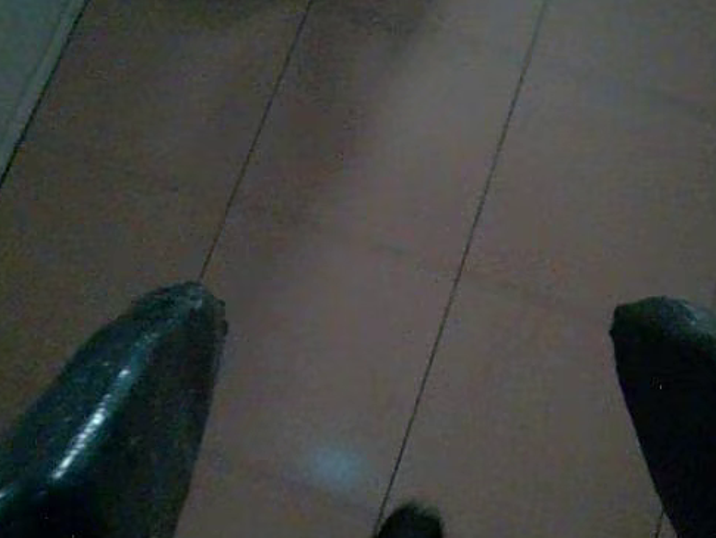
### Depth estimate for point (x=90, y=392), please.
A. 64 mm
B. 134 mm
A

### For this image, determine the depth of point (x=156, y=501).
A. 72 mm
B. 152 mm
A

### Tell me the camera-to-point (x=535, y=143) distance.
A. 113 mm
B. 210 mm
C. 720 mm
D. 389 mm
C

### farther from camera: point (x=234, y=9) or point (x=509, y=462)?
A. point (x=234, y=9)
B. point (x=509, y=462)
A

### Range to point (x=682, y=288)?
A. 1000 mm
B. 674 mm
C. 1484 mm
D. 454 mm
B

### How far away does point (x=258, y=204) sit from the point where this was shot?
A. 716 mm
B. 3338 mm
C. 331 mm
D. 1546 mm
A

